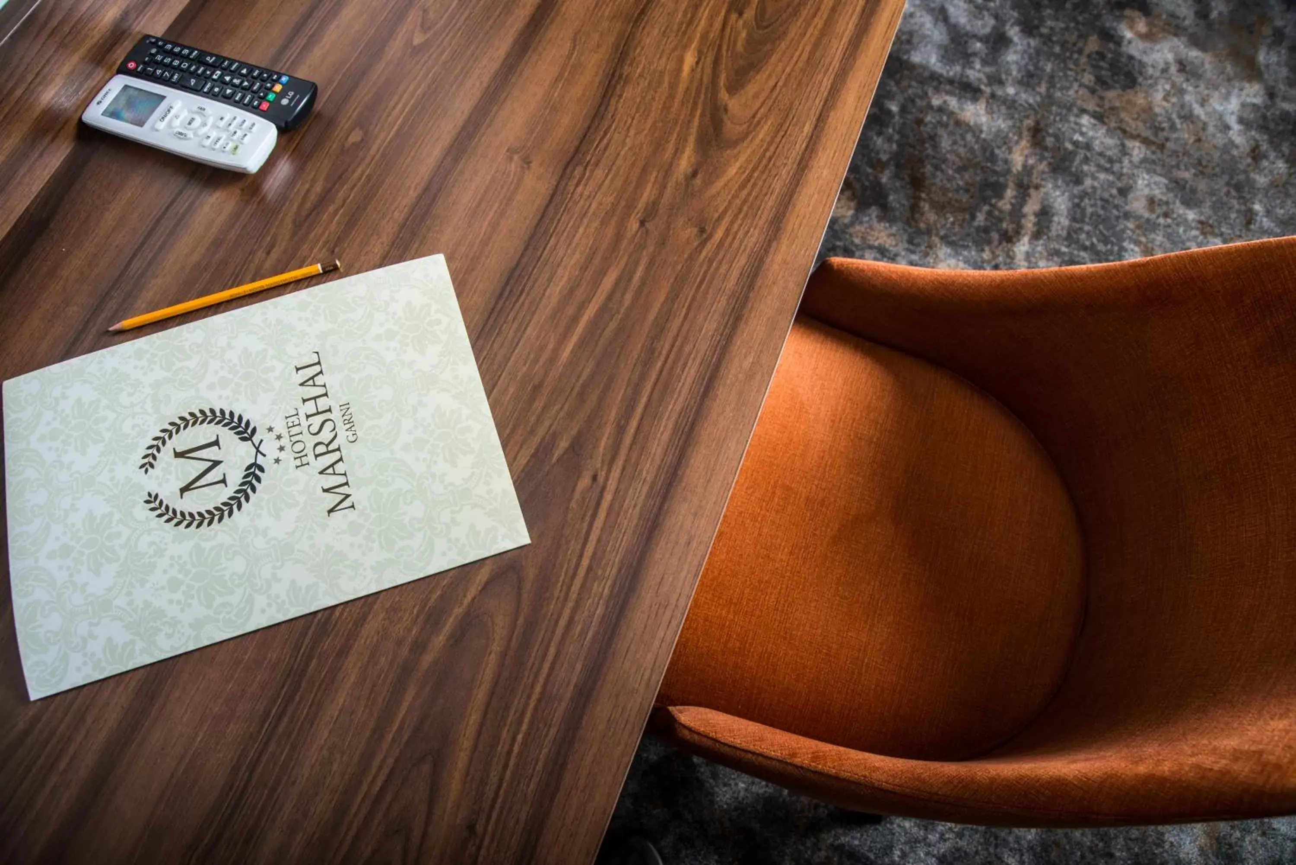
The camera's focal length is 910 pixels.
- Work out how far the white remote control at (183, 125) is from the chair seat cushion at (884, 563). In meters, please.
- 0.714 m
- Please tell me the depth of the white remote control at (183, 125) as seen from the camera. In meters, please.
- 0.741 m
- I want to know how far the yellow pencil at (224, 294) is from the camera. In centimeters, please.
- 70.3 cm
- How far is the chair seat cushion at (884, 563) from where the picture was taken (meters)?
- 0.842 m
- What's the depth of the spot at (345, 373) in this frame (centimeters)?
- 68.7 cm
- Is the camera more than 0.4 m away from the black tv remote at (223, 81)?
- Yes
